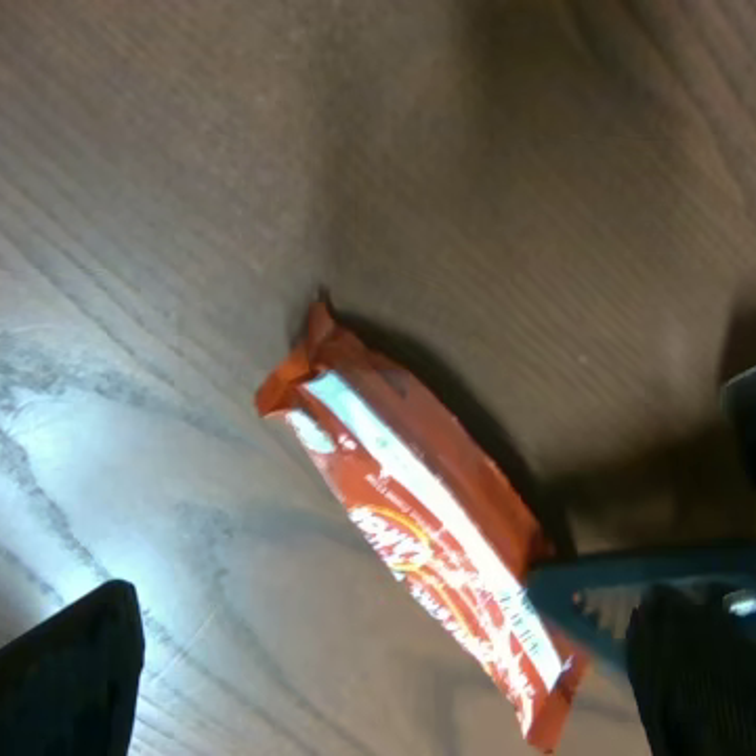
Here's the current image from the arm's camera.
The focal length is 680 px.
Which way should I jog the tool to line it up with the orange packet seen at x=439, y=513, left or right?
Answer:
right
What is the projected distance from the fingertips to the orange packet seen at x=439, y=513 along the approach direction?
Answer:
11 cm
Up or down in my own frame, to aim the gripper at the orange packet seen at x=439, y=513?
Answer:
down
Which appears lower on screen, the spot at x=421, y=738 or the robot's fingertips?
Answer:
the spot at x=421, y=738
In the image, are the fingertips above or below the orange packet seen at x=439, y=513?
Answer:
below
